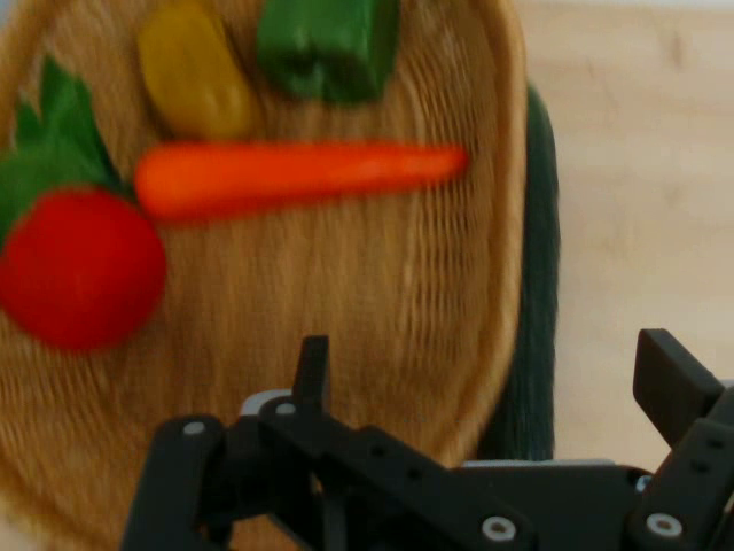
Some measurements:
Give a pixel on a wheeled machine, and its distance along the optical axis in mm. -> wheeled machine not visible
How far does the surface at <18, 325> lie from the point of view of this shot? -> 343 mm
